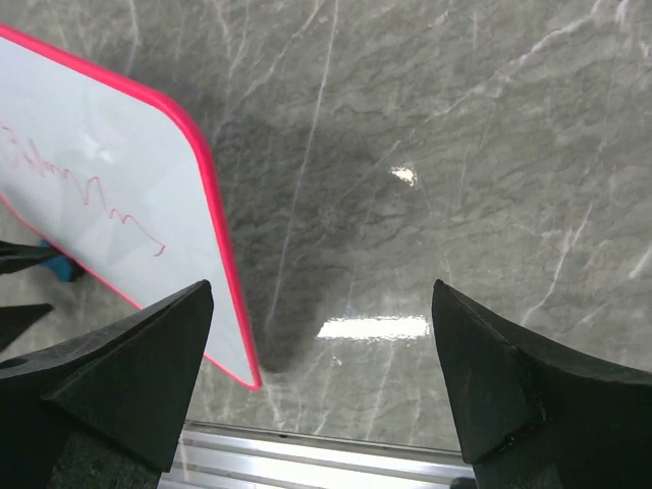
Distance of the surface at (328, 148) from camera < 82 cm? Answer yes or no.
Yes.

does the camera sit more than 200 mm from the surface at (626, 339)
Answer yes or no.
Yes.

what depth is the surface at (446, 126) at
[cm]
The surface at (446, 126) sits about 32.0 cm away.

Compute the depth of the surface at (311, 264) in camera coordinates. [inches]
Approximately 14.8 in.

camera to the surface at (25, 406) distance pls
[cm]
Estimated at 6.1 cm.

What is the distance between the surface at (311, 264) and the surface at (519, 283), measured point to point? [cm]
Best guess: 17.9 cm.

